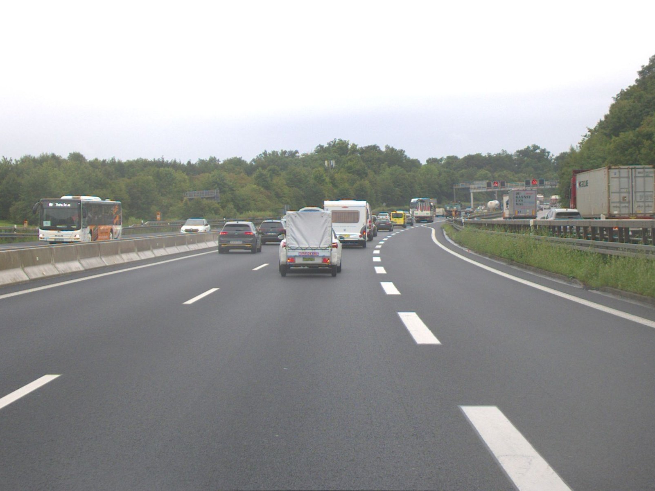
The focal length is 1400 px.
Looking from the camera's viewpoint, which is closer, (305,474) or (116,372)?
(305,474)

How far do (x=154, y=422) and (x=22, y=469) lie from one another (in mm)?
2035

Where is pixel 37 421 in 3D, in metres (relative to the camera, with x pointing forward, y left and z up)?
(10.70, 2.21, -1.33)

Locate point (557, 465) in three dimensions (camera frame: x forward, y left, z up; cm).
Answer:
(883, -145, -137)

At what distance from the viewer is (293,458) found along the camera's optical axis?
915cm

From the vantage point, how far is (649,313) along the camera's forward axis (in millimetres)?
23752

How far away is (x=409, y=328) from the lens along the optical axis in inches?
786

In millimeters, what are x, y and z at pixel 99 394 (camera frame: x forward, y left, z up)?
(12448, 2024, -1311)

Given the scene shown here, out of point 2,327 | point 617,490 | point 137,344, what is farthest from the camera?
point 2,327

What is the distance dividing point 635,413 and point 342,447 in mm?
2890

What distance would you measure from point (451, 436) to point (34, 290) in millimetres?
21029

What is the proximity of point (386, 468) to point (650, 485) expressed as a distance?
162cm

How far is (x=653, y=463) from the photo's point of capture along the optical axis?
9008mm

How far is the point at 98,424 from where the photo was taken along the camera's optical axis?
10553mm

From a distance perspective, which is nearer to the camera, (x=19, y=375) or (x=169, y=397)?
(x=169, y=397)

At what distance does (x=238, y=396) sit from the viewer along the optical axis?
1228cm

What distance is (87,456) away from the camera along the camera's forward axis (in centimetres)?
921

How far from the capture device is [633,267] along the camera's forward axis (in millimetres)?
31705

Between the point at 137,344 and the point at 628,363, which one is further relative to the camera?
the point at 137,344

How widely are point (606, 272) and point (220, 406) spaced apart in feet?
80.3

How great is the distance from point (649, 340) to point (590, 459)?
9.59m

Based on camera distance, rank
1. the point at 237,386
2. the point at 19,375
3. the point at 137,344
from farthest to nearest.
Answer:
the point at 137,344
the point at 19,375
the point at 237,386

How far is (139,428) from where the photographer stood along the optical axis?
10370mm
